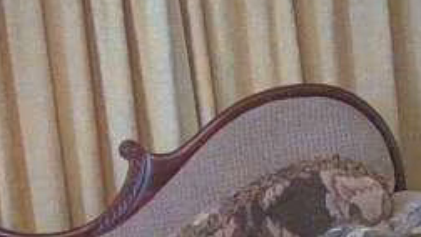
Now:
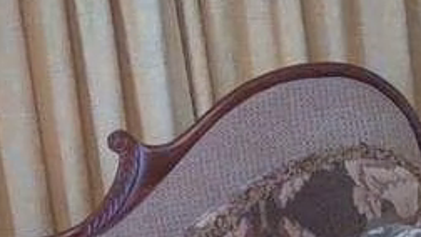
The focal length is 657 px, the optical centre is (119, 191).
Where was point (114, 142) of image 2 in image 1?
[124, 150]
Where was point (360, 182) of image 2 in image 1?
[331, 189]
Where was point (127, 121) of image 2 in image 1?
[138, 130]
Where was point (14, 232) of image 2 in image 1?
[35, 227]
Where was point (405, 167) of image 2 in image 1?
[371, 177]
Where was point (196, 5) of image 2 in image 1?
[202, 29]
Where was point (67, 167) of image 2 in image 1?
[84, 172]
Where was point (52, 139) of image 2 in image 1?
[71, 146]
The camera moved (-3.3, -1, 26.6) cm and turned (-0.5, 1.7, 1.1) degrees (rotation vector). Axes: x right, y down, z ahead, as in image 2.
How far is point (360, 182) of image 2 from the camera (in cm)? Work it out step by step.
Same point in image 1: (331, 189)
Lens distortion: small
With the camera's turn undone = (331, 189) rotated by (0.5, -1.7, -1.1) degrees = (310, 179)
Disparity in x = 310 − 360 = -50 px
Pixels from centre = 310 − 119 = 191 px
Depth = (focal length × move right − pixels from centre × move ahead) ÷ disparity = (657 × (-3.3) − 191 × 26.6) ÷ (-50) = (-2168.1 − 5080.6) ÷ (-50) = -7248.7 ÷ (-50) = 145.0 cm
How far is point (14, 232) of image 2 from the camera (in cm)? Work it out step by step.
Same point in image 1: (35, 227)
Lens distortion: small
With the camera's turn undone = (35, 227) rotated by (0.5, -1.7, -1.1) degrees = (16, 223)
Disparity in y = 223 − 232 = -9 px, too small to triangulate
Depth ≈ 234.4 cm
